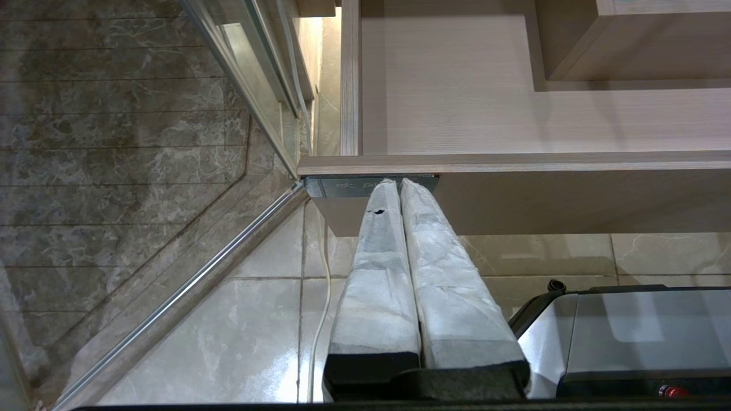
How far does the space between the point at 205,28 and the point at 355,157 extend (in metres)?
0.179

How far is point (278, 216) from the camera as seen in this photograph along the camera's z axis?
67.2 centimetres

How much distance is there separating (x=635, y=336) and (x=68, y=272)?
0.857 meters

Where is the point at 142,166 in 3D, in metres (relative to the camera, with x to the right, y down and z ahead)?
(-0.416, -0.087, 0.701)

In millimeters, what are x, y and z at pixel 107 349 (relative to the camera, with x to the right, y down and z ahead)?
(-415, 223, 604)

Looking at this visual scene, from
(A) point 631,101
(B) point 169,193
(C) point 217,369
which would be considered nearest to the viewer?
(A) point 631,101

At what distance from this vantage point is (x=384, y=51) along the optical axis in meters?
0.499

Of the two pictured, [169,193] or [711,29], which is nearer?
[711,29]

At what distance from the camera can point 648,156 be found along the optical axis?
0.838 ft

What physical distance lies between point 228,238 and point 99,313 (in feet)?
0.821

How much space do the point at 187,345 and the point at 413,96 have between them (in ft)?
1.790

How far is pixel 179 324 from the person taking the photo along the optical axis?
638mm

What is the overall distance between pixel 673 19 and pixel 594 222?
23.2cm

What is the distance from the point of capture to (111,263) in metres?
0.651

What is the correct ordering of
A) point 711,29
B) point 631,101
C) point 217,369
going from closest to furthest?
point 711,29, point 631,101, point 217,369

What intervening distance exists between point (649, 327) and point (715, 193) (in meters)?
0.188

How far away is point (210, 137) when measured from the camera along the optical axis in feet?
2.372

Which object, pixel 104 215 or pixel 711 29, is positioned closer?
pixel 711 29

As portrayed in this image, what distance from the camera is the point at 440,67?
49.0cm

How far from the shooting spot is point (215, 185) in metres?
0.694

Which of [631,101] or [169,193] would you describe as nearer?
[631,101]

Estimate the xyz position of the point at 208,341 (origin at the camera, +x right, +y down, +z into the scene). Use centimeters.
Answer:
(-26.3, 22.0, 63.2)

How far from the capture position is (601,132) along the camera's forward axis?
0.461 meters
